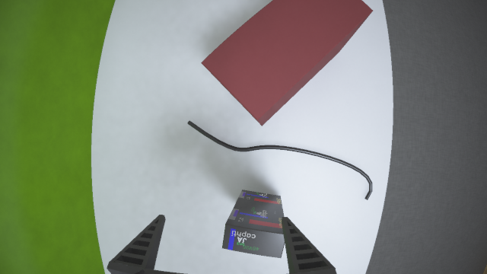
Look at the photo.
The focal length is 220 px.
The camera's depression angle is 83 deg.
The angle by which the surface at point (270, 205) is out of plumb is 0 deg.
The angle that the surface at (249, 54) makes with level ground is 0 deg.
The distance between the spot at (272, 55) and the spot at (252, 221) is 0.146 meters.
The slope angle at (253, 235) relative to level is 0 deg.
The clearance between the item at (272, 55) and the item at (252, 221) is 0.091 meters.
